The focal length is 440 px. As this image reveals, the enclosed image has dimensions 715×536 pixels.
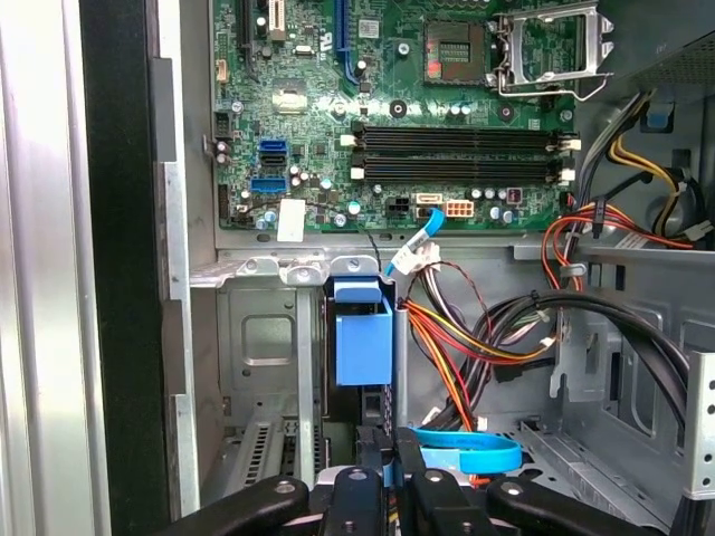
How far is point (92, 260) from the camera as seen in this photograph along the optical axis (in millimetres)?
303

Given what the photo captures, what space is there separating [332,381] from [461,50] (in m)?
0.244

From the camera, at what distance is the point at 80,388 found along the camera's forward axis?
1.014 ft

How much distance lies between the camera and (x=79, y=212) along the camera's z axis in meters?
0.299

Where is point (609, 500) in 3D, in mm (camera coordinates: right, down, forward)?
(134, 121, 232)

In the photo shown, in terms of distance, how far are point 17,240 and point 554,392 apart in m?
0.370

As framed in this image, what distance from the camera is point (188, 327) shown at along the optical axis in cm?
14.7

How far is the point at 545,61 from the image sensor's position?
0.990ft

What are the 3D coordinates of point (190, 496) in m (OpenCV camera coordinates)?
(-0.058, 0.077, 0.151)

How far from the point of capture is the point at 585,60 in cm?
28.4

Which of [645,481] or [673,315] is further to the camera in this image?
[645,481]

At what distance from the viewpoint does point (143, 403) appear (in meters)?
0.141

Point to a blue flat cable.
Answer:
[464,452]

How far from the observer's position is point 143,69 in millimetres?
132

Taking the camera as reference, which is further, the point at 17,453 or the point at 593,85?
the point at 17,453

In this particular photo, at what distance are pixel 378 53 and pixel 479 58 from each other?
6.9 centimetres

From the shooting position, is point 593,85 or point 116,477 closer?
point 116,477

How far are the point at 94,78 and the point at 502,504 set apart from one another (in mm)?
161
